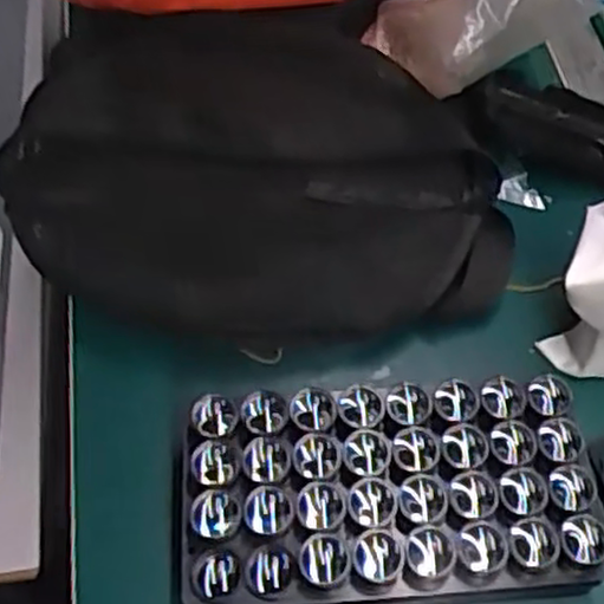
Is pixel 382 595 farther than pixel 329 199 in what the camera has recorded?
No

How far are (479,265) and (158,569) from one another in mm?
240

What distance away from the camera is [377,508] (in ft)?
1.283

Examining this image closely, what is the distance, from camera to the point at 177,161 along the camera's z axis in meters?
0.525

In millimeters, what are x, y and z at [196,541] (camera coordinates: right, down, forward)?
(-47, 108, 390)

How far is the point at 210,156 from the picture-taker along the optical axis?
0.523 meters

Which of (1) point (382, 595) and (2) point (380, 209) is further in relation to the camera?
(2) point (380, 209)

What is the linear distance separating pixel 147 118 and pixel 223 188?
0.239 ft

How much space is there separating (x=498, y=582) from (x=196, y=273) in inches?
8.96

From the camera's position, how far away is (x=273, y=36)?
0.531 m

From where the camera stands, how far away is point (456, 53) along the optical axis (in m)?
0.458

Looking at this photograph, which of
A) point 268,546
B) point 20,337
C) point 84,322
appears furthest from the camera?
point 20,337

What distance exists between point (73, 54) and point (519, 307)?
332 millimetres

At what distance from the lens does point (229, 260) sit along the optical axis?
48.8 centimetres

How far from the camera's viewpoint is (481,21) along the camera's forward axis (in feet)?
1.489

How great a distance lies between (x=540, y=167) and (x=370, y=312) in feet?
0.543

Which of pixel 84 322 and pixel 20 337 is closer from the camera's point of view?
pixel 84 322

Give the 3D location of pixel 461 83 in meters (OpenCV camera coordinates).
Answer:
(0.107, -0.146, 0.558)

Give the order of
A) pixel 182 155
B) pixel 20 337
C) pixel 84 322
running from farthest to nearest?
pixel 20 337 → pixel 182 155 → pixel 84 322

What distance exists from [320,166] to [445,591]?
249 millimetres

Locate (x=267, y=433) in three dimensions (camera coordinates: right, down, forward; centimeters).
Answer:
(-1.6, 6.2, 40.8)

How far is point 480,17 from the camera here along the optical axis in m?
0.457

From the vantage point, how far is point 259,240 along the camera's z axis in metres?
0.490
